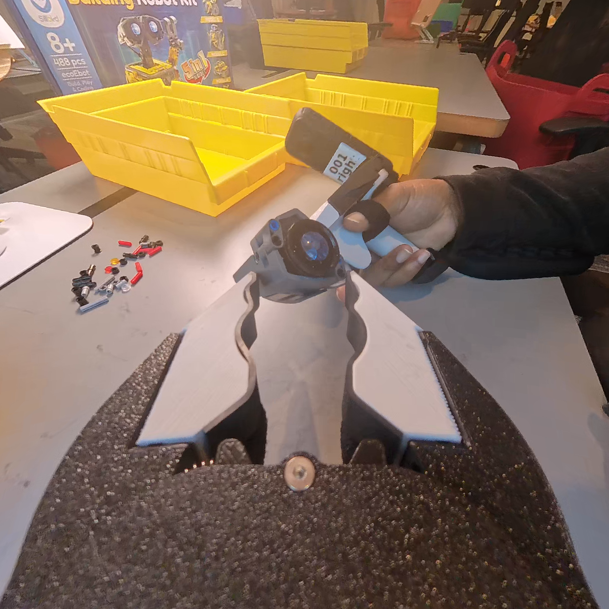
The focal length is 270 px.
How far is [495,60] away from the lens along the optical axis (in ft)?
3.023

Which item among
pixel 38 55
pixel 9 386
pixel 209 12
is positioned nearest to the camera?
pixel 9 386

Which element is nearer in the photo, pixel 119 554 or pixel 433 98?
pixel 119 554

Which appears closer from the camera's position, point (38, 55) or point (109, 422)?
point (109, 422)

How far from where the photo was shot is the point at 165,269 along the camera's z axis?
0.304 metres

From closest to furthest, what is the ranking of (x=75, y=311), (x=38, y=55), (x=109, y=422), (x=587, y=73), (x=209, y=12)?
(x=109, y=422) < (x=75, y=311) < (x=38, y=55) < (x=209, y=12) < (x=587, y=73)

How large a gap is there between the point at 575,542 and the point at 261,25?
1162 millimetres

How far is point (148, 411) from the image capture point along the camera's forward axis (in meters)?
0.068

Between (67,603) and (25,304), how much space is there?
0.333m

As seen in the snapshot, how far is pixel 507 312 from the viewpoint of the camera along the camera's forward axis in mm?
268

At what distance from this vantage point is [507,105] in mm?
788

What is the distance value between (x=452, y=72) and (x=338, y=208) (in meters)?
1.042

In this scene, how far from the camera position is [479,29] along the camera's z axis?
3.426m

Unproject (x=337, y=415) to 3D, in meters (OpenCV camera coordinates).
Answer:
(0.025, 0.083, 0.200)

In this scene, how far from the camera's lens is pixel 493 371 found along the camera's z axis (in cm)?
22.4

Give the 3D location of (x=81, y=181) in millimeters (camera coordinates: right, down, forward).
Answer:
(-361, -198, 439)

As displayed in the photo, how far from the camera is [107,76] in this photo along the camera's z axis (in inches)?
17.86

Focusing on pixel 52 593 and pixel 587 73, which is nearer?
pixel 52 593

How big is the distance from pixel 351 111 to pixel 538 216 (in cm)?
28.1

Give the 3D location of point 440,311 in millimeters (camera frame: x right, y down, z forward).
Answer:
(137, 7, 268)

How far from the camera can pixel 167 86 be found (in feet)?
1.654

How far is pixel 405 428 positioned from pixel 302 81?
0.706 metres

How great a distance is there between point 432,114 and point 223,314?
23.52 inches
